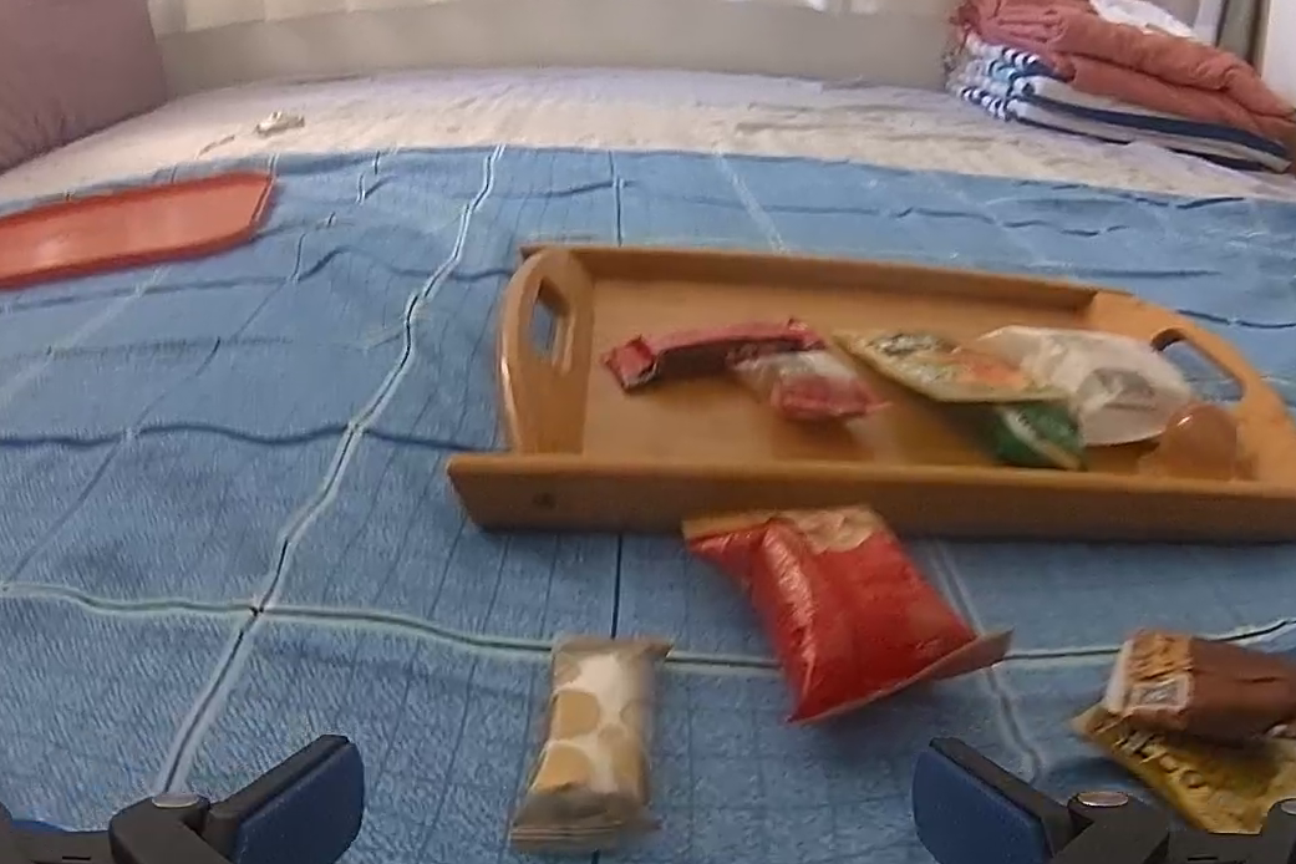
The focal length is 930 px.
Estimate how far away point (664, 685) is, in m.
0.25
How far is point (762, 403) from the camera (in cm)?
38.5
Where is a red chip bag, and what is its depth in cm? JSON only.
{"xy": [838, 609], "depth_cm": 23.7}
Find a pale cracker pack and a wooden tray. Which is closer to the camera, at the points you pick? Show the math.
Pale cracker pack: pixel (591, 742), depth: about 21.0 cm
Wooden tray: pixel (900, 491), depth: about 30.7 cm
Depths: 21.0 < 30.7
Closer: pale cracker pack
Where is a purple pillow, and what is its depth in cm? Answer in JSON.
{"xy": [10, 49], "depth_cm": 101.5}
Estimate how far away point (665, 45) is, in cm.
155.9
